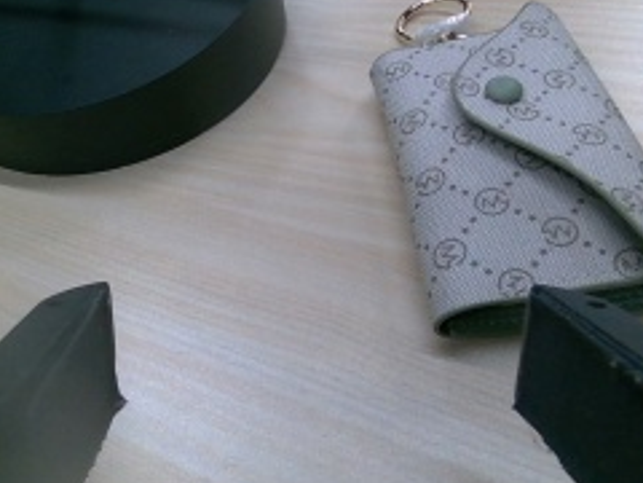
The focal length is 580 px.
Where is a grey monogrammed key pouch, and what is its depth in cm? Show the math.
Pixel: (539, 197)
Endpoints: (412, 203), (637, 145)
Size in the image = sqrt((637 - 412)^2 + (203 - 145)^2) = 232 px
Physical size ≈ 5.9 cm
Distance = focal length * physical size / size in the image = 580 * 5.9 / 232 = 14.8 cm
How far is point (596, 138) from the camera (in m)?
0.151
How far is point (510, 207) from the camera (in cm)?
15.0
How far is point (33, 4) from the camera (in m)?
0.286
